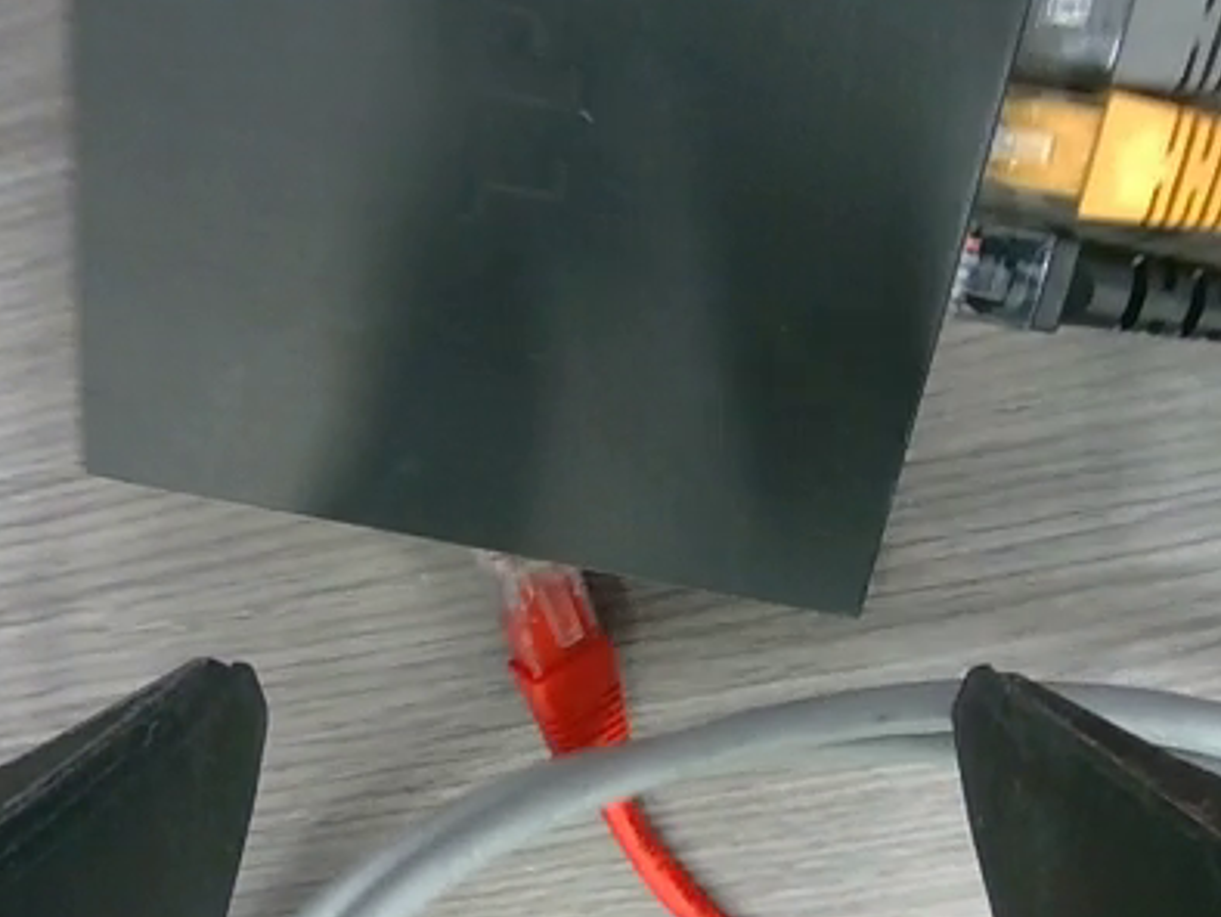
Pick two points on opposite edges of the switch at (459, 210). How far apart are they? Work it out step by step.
True size ≈ 10.1 cm
Edge pixels: (75, 210), (968, 210)
Size in the image = 968 - 75 = 893 px
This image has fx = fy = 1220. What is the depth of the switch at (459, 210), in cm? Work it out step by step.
Distance = focal length × true size / size in the image = 1220 × 10.1 / 893 = 13.8 cm
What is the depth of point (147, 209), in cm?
13.9
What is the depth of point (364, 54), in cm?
12.9
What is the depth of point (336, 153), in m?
0.134
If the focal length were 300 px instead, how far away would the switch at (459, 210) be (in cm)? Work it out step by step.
Distance = focal length × true size / size in the image = 300 × 10.1 / 893 = 3.4 cm
